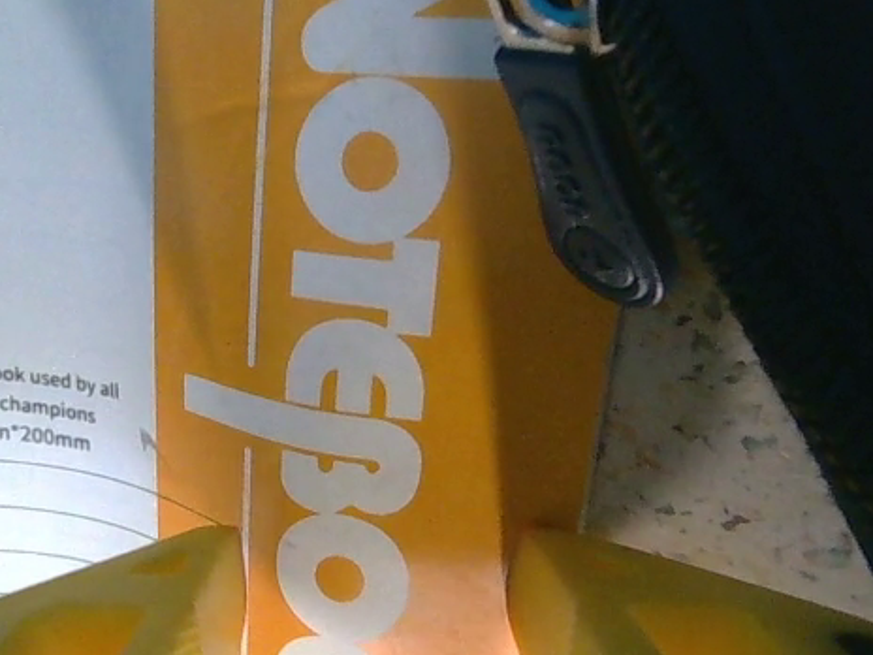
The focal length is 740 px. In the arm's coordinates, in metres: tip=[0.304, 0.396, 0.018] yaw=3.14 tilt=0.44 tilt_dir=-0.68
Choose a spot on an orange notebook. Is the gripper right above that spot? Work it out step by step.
Orange notebook: at (382, 356)
Where the gripper would land: (394, 545)
Gap right in the image ≈ -0.001 m
Gap up in the image ≈ 0.026 m
Image right, in the arm's axes = (cos(yaw), sin(yaw)) = (cos(3.14), sin(3.14)) = (-1.000, 0.002)
Image up, in the arm's axes = (-sin(yaw), cos(yaw)) = (-0.002, -1.000)
Move = gap right * image right + gap up * image up = -0.001 * (-1.000, 0.002) + 0.026 * (-0.002, -1.000) = (0.001, -0.026) m
New position = tip + move = (0.304, 0.396) + (0.001, -0.026) = (0.305, 0.370) m
Distance to move = sqrt(0.001^2 + (-0.026)^2) = 0.026 m
Lined up (within 0.02 m)? 0.026 >= 0.02, so no
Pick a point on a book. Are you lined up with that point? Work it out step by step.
Book: at (108, 300)
Where the gripper would land: (394, 545)
Gap right in the image ≈ -0.043 m
Gap up in the image ≈ 0.030 m
Image right, in the arm's axes = (cos(yaw), sin(yaw)) = (cos(3.14), sin(3.14)) = (-1.000, 0.002)
Image up, in the arm's axes = (-sin(yaw), cos(yaw)) = (-0.002, -1.000)
Move = gap right * image right + gap up * image up = -0.043 * (-1.000, 0.002) + 0.030 * (-0.002, -1.000) = (0.043, -0.030) m
New position = tip + move = (0.304, 0.396) + (0.043, -0.030) = (0.347, 0.366) m
Distance to move = sqrt(0.043^2 + (-0.030)^2) = 0.052 m
Lined up (within 0.02 m)? 0.052 >= 0.02, so no
